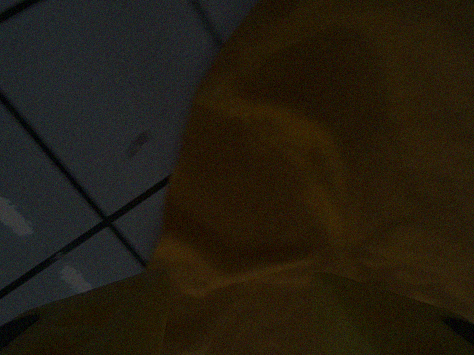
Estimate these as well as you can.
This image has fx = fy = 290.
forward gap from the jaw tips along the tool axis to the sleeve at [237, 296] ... 5.9 cm.
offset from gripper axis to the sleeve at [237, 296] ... 0.1 cm to the left, 7.1 cm down.
